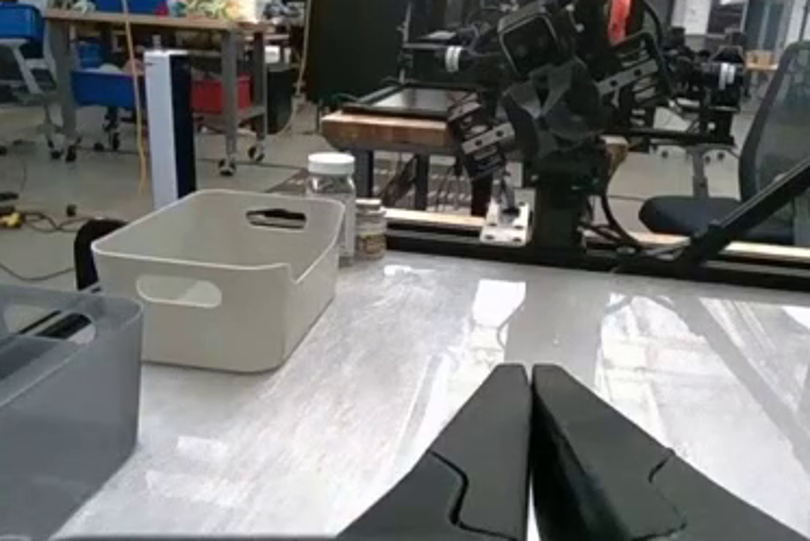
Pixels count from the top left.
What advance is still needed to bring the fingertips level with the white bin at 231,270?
33.7 cm along the approach axis.
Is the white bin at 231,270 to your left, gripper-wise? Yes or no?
Yes
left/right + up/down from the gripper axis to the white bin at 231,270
Move 16.7 cm to the left and 9.7 cm down.
